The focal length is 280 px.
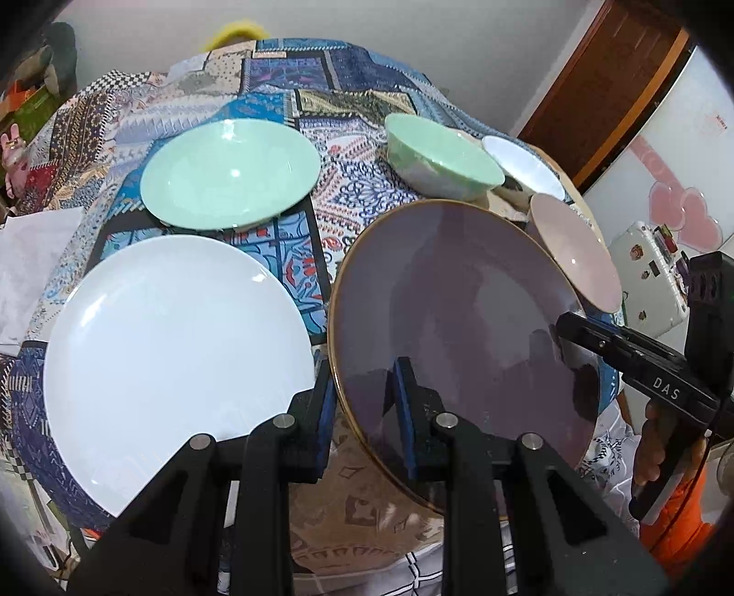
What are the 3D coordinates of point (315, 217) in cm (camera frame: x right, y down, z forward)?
(-4.3, -6.4, 22.3)

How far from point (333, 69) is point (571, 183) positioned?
0.56 metres

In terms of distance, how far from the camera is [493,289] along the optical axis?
17.6 centimetres

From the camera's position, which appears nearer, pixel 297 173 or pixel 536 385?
pixel 536 385

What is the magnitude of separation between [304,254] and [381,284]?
8.5 cm

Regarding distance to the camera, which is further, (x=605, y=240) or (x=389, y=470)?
(x=605, y=240)

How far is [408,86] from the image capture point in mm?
501

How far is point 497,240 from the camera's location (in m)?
0.19

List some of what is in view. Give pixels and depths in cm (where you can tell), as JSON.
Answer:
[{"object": "white cloth", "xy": [32, 257]}, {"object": "tablecloth", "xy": [294, 92], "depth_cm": 35.2}, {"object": "white plate", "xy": [175, 349], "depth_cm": 14.3}, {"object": "dark purple plate", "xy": [459, 321], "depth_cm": 15.7}, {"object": "mint green plate", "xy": [230, 177], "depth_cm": 23.3}]

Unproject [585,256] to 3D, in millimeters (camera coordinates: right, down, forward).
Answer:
(274, -50, 275)

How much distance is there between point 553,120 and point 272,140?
2225mm

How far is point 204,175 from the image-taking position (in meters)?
0.23

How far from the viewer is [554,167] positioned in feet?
1.26

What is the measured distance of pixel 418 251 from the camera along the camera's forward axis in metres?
0.16

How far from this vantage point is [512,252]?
18.8 cm

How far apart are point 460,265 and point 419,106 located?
0.47 metres

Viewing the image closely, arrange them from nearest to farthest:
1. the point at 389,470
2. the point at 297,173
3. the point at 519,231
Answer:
the point at 389,470 < the point at 519,231 < the point at 297,173

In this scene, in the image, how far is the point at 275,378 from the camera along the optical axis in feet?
0.49
